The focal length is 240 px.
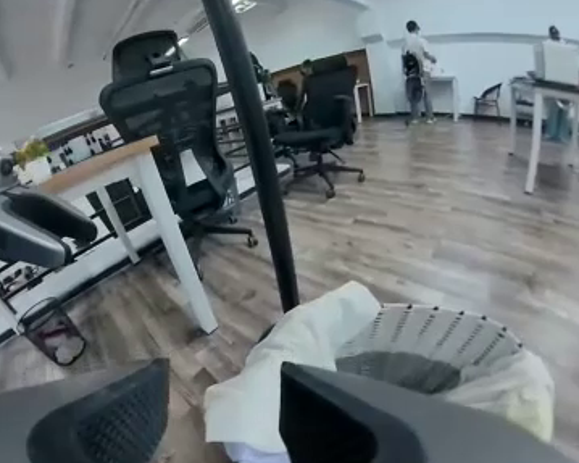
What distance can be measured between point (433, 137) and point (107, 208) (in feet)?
11.783

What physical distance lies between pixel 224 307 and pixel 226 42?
3.092ft

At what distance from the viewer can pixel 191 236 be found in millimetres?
1404

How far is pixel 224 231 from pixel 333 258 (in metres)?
0.637

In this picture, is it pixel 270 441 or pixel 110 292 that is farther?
pixel 110 292

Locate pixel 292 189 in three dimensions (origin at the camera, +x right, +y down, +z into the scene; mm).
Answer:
(32, -357, 2103)

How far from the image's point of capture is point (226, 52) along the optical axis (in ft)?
1.151

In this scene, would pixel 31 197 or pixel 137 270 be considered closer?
pixel 31 197

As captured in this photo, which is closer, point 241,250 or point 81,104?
point 241,250

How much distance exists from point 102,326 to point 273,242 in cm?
106.1

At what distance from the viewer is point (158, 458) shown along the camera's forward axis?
45.5 centimetres

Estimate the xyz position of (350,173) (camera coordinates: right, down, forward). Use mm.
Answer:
(558, -518, 2231)

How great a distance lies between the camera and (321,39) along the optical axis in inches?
175.20

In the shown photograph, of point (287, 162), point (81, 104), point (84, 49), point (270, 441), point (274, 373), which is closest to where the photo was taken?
point (270, 441)

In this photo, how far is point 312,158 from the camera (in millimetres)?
1960

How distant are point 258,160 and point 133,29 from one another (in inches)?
253.63

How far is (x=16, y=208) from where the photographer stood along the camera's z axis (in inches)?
5.94

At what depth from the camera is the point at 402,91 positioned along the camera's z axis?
4.319 meters

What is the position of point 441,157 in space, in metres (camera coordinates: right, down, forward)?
(1.507, -0.721, 2.306)

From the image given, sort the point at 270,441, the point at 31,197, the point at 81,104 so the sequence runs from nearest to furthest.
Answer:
the point at 31,197, the point at 270,441, the point at 81,104

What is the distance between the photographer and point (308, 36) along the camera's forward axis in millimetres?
4528

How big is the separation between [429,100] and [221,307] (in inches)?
196.99

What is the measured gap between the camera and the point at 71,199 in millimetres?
415
